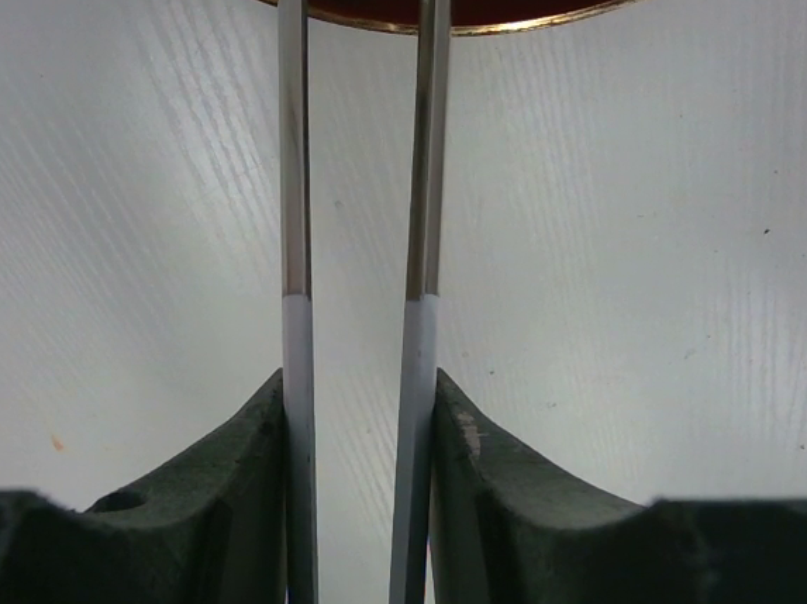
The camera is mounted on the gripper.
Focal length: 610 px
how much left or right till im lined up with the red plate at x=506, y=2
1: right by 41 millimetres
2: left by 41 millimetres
1
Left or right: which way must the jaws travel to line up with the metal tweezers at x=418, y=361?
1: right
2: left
1
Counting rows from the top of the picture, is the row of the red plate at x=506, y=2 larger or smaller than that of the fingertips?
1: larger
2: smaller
2
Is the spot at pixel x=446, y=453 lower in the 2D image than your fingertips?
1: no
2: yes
2
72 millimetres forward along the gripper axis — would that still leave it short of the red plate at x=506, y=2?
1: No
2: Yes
2
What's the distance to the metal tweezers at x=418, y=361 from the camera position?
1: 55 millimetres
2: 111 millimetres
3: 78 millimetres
2
